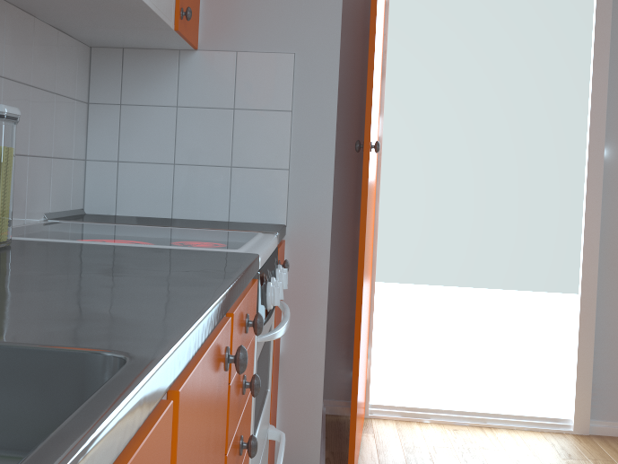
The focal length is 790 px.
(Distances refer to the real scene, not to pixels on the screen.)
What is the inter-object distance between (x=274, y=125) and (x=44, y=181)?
2.46 feet

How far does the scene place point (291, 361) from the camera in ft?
8.49

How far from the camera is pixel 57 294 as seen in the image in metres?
0.94

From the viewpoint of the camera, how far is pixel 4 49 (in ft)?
6.10

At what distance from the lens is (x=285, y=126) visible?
2.53 meters

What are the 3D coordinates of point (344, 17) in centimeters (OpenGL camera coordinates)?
(16, 93, -341)

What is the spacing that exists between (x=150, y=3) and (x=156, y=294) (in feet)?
3.64

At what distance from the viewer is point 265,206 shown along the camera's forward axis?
8.37ft

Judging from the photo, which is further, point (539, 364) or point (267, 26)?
point (539, 364)

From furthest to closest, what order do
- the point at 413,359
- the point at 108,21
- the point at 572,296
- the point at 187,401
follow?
the point at 572,296
the point at 413,359
the point at 108,21
the point at 187,401

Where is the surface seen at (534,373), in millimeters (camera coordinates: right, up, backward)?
(2539, -1596, -9359)

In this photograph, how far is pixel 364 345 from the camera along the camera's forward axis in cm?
298

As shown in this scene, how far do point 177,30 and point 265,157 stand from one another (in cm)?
54

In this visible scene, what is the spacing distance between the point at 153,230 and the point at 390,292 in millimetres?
13490

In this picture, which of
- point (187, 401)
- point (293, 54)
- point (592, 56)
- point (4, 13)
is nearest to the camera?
point (187, 401)

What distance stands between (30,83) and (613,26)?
2462mm

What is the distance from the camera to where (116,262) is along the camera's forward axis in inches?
51.0

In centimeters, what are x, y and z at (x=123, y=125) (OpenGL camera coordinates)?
(-61, 35, -254)

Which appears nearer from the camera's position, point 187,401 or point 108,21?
point 187,401

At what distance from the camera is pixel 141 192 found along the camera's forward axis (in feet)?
8.39

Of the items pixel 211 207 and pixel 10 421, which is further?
pixel 211 207

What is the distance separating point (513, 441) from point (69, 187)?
205 centimetres

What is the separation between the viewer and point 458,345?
35.0 ft
